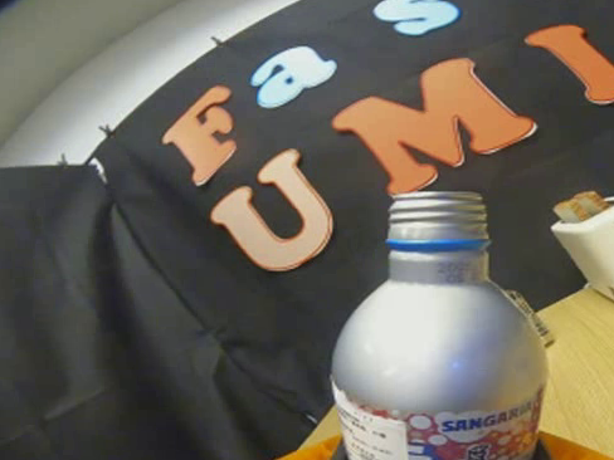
How far does the surface at (173, 239) sit from the surface at (342, 218)? (Unit: centimetres) No need to be exact.
roughly 53 cm
Depth-wise, how much farther is the surface at (252, 277) than the surface at (474, 0)? (Unit: centimetres) No need to be exact.
About 32 cm further away.
Give the 3D distance separating the surface at (252, 277) and the surface at (474, 0). (Unit: centimetres) No need to be exact.
approx 99 cm
Of the two, the surface at (440, 362) and the surface at (407, 130), which one is farther back?
Looks like the surface at (407, 130).
I'm trying to figure out if the surface at (97, 441) or the surface at (173, 239) is closer to the camera. Which?
The surface at (97, 441) is nearer the lens.
